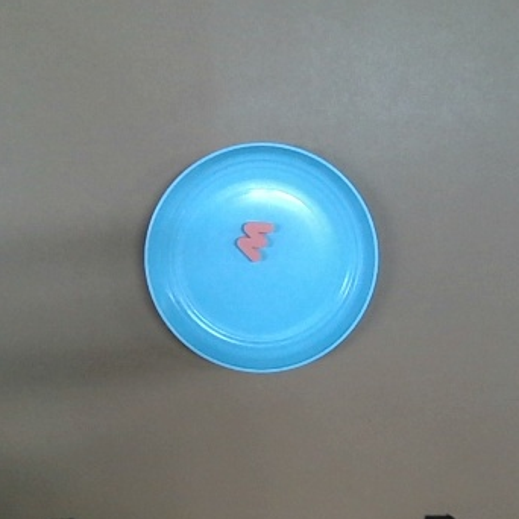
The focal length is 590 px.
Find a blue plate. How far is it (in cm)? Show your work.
Location: (263, 252)
Edge pixels: (144, 257), (377, 257)
Apparent size = 377 - 144 = 233 px
Physical size: about 19.8 cm
Distance = focal length * physical size / apparent size = 590 * 19.8 / 233 = 50.1 cm
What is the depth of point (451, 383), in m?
0.56
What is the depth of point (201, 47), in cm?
47.6
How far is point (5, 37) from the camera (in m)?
0.47
